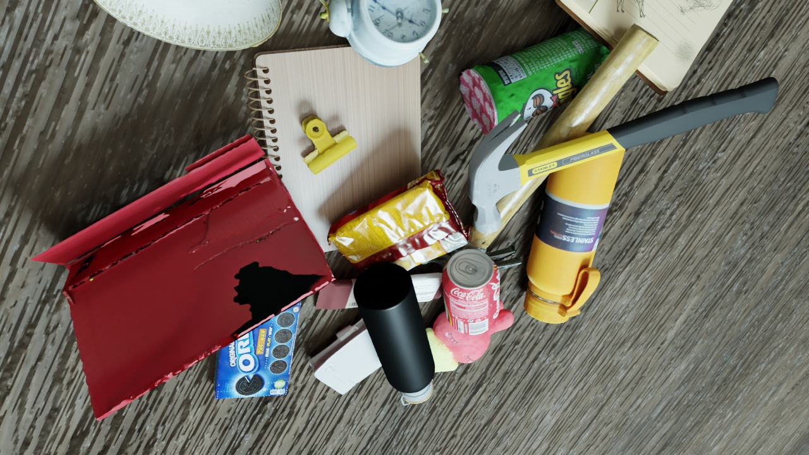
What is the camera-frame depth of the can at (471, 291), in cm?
66.8
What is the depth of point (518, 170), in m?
0.565
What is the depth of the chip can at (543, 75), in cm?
60.8
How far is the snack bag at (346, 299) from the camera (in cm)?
67.9
